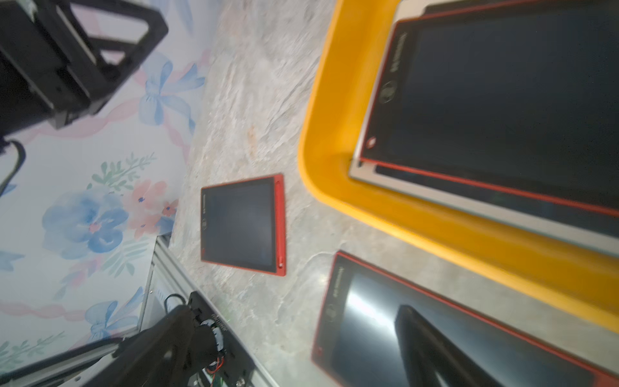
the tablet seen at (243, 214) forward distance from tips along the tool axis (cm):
25.6
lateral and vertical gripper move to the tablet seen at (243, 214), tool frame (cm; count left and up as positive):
9.6, -11.1
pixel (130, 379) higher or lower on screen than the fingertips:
lower
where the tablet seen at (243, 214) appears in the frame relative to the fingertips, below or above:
above
